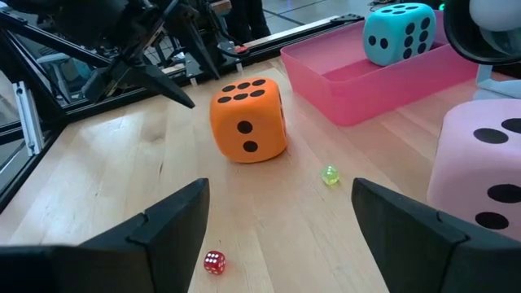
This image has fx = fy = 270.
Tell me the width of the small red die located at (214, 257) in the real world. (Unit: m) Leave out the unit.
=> 0.018
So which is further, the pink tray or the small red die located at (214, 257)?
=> pink tray
